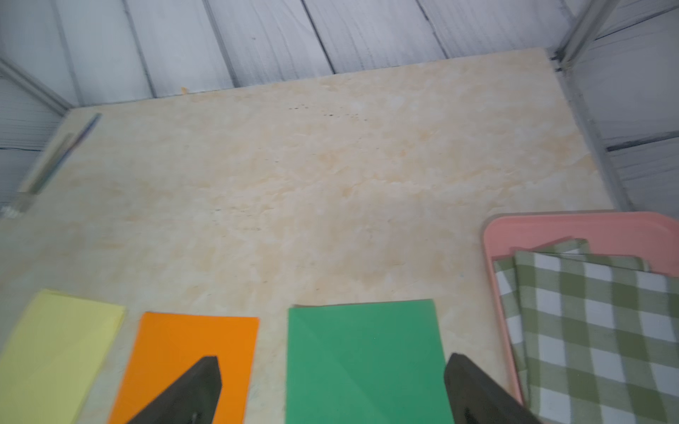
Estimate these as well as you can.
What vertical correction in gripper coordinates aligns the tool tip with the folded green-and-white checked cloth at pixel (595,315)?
Down 11 centimeters
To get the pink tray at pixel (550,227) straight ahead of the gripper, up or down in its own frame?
Down
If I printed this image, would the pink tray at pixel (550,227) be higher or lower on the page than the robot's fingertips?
Higher
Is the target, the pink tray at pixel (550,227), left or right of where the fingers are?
Right
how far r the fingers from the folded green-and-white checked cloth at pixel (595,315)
32 centimeters
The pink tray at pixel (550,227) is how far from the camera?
31 centimeters
